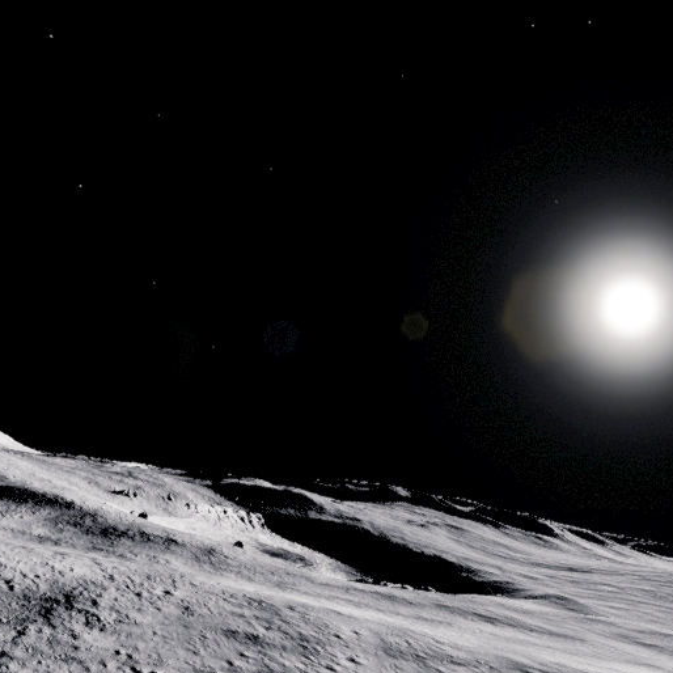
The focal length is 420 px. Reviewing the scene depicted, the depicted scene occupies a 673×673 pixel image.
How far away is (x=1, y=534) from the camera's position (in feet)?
241

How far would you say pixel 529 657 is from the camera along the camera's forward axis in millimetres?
40690

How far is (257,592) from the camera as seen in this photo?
51.7 metres

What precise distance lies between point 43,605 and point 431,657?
102 ft

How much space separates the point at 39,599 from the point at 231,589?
65.8 feet

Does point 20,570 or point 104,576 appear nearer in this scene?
point 20,570

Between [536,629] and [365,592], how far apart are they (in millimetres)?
28966

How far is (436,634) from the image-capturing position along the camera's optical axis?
46.0 metres

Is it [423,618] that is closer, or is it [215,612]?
[215,612]

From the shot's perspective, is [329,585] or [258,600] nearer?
[258,600]

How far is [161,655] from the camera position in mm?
27882

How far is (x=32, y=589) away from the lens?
3563cm

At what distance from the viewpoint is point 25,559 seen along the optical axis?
141 ft

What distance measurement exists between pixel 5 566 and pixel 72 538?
1955 inches

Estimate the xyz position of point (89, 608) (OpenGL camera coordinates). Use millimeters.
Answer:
(-19125, -21423, -34088)

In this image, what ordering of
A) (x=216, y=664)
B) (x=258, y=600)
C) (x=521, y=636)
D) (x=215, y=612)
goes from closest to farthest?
(x=216, y=664)
(x=215, y=612)
(x=258, y=600)
(x=521, y=636)

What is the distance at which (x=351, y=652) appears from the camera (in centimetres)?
3393

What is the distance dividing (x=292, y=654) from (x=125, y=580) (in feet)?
67.1

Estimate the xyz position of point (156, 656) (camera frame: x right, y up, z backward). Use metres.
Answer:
(-11.33, -20.55, -27.56)

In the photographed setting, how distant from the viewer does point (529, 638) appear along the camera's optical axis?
58927 mm

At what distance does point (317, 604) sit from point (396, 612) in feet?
57.7

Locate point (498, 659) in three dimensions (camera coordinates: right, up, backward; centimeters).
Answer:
(1514, -3003, -3821)

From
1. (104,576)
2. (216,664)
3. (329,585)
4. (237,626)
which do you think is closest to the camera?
(216,664)
